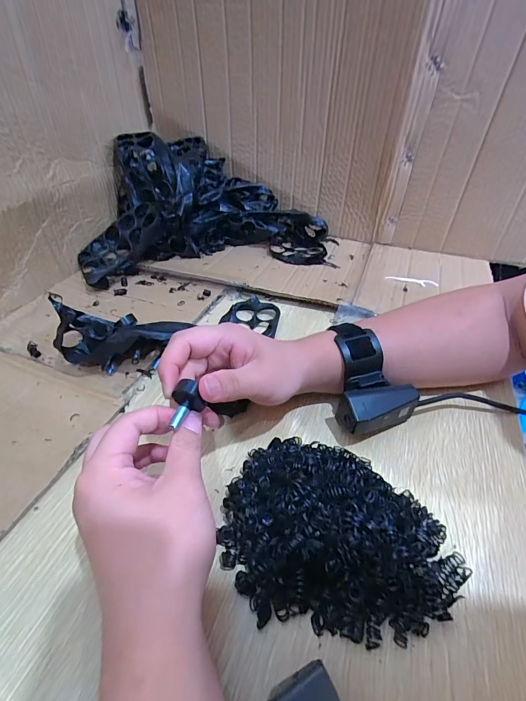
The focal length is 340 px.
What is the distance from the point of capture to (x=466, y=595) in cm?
21.1

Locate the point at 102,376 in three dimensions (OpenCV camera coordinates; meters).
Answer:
(-0.170, 0.028, 0.355)

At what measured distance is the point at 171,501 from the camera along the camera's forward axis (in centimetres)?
17.6

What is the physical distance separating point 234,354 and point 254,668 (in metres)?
0.190

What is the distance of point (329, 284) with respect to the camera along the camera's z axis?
0.489m

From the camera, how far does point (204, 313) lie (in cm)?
45.7

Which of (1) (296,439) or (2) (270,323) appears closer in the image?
(1) (296,439)

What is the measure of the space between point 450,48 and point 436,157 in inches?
4.60

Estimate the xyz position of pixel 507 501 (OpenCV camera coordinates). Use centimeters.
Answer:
(18.3, 11.4, 26.0)

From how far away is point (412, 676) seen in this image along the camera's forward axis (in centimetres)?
18.2

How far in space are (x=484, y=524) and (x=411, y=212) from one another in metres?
0.469

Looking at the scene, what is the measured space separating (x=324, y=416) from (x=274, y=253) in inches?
12.79

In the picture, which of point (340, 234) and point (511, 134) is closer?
point (511, 134)

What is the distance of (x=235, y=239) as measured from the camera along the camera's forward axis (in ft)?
1.891

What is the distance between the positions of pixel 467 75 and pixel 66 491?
0.629 metres

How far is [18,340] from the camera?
1.328 ft

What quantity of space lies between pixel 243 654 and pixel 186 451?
0.387ft

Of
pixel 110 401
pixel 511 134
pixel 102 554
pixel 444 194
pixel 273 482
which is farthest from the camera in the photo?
pixel 444 194

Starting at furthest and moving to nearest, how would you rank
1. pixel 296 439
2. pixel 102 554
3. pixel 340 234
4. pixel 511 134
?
pixel 340 234 → pixel 511 134 → pixel 296 439 → pixel 102 554

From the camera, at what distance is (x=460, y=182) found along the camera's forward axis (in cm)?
52.0

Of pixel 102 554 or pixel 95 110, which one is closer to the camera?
pixel 102 554

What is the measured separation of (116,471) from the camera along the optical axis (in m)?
0.181

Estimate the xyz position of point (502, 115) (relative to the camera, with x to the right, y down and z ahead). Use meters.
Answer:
(0.304, -0.299, 0.458)
